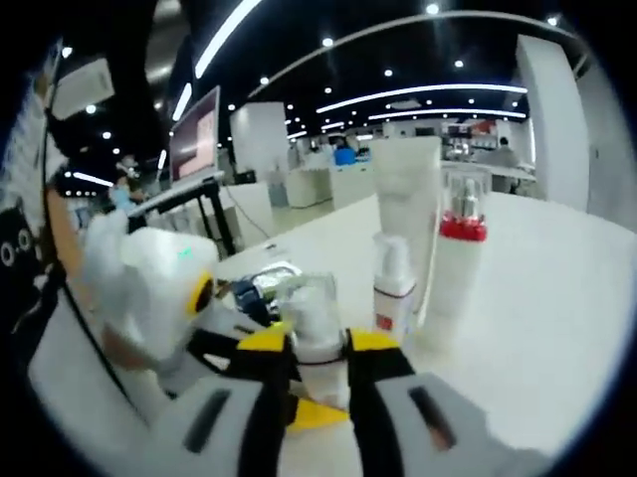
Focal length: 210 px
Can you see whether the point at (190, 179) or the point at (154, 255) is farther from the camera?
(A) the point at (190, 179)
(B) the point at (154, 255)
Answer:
(A) the point at (190, 179)
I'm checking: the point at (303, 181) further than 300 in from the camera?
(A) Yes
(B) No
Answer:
(B) No
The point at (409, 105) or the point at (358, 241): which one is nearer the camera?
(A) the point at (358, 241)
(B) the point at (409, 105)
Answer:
(A) the point at (358, 241)
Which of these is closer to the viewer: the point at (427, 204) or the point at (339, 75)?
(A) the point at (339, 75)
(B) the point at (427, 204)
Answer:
(B) the point at (427, 204)
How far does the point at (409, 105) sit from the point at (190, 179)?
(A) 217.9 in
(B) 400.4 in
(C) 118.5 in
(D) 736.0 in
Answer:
(A) 217.9 in
